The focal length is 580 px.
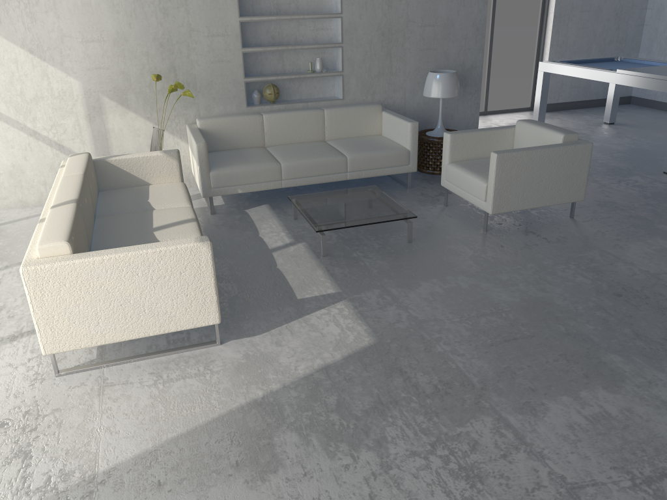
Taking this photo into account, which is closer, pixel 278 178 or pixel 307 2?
pixel 278 178

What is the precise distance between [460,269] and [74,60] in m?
3.50

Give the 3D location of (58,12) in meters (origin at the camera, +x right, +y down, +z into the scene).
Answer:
(-2.15, -1.86, 4.51)

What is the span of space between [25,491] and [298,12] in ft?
14.7

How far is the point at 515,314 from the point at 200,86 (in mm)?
3392

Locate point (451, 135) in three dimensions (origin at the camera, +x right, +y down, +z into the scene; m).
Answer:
(0.91, -0.89, 4.47)

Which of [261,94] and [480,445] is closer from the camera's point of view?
[480,445]

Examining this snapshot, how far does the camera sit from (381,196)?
4.40m

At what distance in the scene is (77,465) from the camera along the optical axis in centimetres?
219

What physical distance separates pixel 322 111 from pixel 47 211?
2.81 m

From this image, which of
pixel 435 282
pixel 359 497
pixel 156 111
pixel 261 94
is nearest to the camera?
pixel 359 497

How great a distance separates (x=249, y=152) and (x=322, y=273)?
1792 millimetres

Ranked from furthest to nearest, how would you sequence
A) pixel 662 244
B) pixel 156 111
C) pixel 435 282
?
pixel 156 111, pixel 662 244, pixel 435 282

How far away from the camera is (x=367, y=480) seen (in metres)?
2.09

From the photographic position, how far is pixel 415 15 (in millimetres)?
5419

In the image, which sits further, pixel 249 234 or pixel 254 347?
pixel 249 234

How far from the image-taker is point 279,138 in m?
5.21

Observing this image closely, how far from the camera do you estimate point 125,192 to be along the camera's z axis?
13.2 ft

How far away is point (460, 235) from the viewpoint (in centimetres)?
415

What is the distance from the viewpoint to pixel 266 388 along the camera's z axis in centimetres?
258

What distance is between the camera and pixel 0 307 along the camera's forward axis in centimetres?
334

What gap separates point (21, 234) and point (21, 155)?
834 mm

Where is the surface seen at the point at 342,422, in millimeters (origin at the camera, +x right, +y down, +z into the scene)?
(36, 707, 2372)
